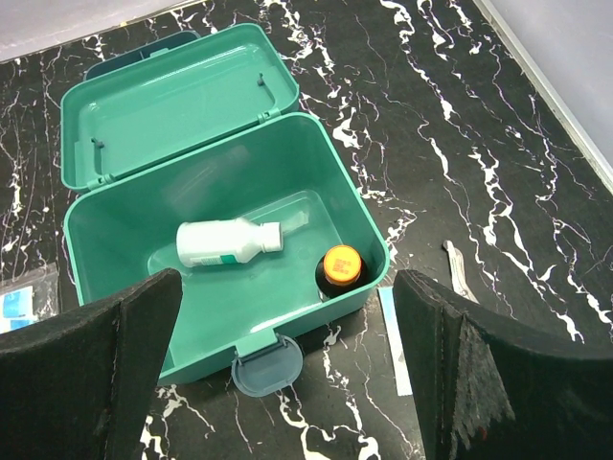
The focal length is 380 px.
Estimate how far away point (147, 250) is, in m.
0.394
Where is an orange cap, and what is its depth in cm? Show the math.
Position in the image: (341, 261)
Edge pixels: (342, 245), (342, 285)
Span in the image = 285 − 245 = 40 px
True span ≈ 3.0 cm
Depth = focal length × true span ÷ span in the image = 380 × 3.0 ÷ 40 = 28.5 cm
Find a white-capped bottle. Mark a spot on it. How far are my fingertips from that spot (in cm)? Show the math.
Where the fingertips would meet: at (286, 276), depth ≈ 14.9 cm
White-capped bottle: at (215, 241), depth ≈ 36.1 cm
Forward = object depth − fingertip depth = 36.1 − 14.9 = 21.2 cm
Right of the fingertips ≈ -7.9 cm
Down from the fingertips ≈ -0.9 cm
Straight-line distance = √(forward² + right² + down²) = √(21.2² + (-7.9)² + (-0.9)²) = 22.6 cm
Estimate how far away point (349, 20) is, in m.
0.506
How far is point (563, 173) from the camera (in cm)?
40.8
